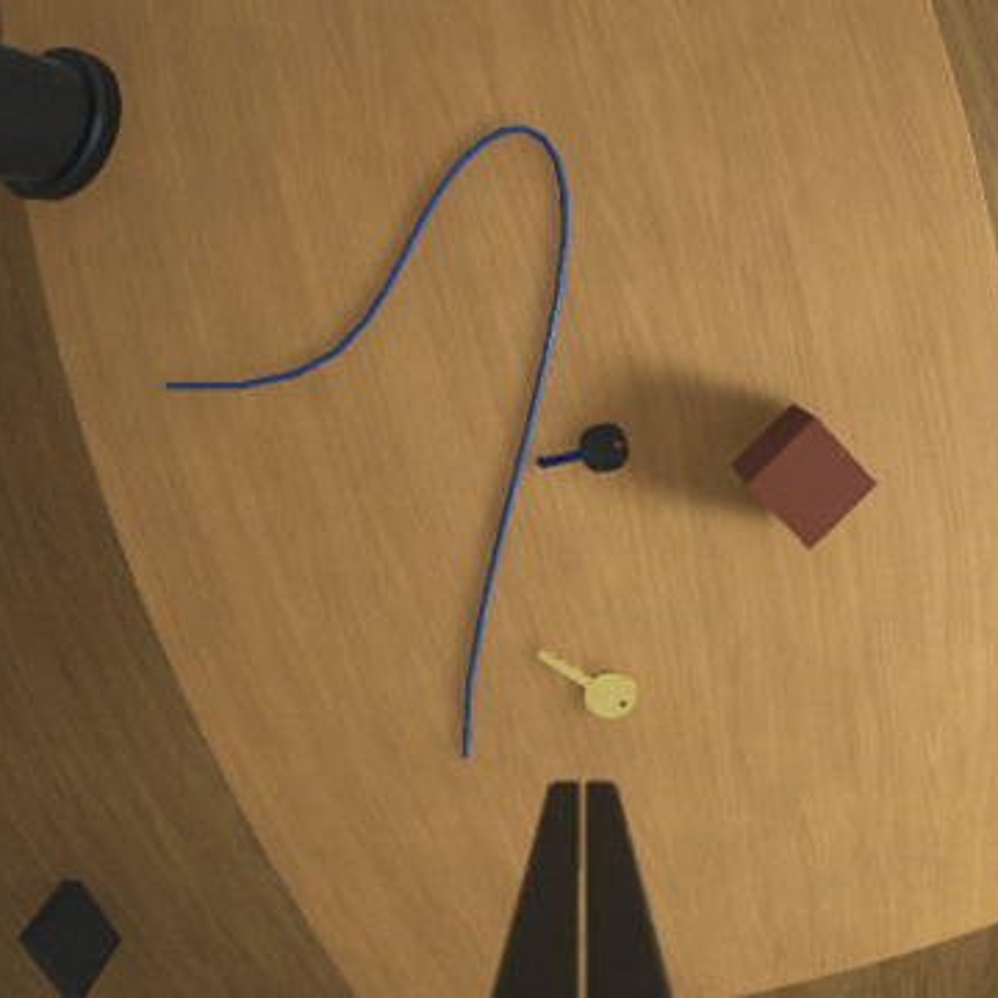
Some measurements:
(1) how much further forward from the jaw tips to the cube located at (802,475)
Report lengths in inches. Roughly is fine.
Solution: Roughly 9 in.
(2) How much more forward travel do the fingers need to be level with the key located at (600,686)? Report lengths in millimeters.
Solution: Roughly 270 mm.
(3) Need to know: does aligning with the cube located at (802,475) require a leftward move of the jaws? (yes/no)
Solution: No.
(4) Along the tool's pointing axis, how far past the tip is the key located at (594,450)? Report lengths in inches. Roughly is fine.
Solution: Roughly 11 in.
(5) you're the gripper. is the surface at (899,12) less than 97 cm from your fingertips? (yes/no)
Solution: Yes.
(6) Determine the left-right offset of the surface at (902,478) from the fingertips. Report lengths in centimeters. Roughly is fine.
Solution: Right: 17 cm.
